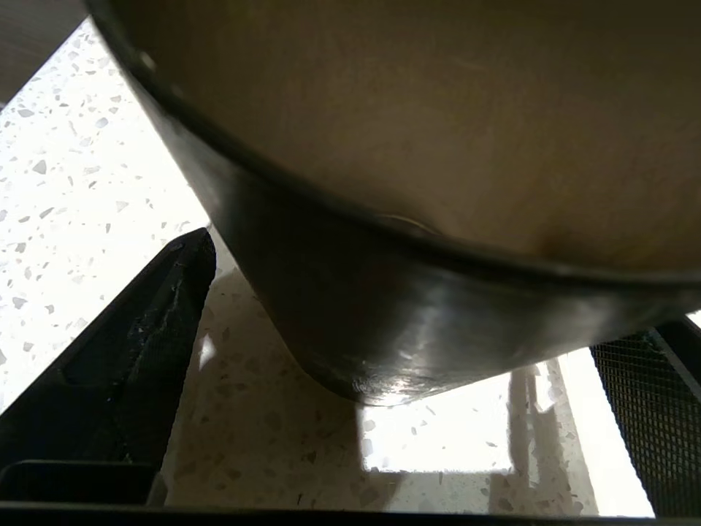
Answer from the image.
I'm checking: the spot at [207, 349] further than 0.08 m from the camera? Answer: yes
